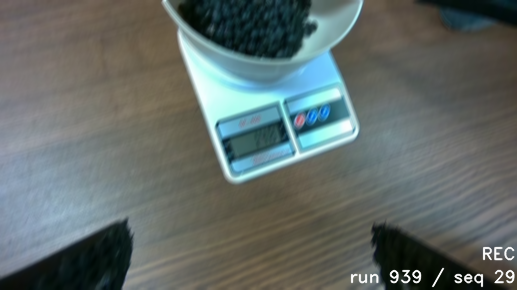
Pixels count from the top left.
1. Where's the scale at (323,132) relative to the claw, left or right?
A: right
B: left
A
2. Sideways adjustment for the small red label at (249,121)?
Left by 1.0 centimeters
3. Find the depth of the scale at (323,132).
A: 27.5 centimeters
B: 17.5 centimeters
A
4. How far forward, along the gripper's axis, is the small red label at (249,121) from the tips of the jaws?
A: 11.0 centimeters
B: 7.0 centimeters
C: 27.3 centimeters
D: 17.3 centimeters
D
